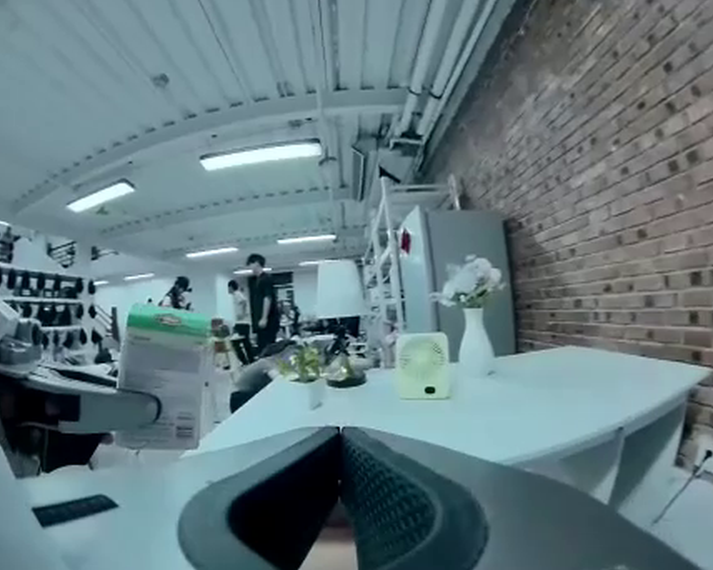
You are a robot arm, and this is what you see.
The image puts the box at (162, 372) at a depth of 0.16 metres.
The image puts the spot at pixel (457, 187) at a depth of 2.00 metres.
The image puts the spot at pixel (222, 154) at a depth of 2.17 metres.
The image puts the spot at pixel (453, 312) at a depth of 1.35 metres.
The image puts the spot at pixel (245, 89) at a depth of 1.83 metres.
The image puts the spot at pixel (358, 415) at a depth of 0.50 metres.
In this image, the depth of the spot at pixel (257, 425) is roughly 0.45 metres.
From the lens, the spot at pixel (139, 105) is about 1.59 metres away.
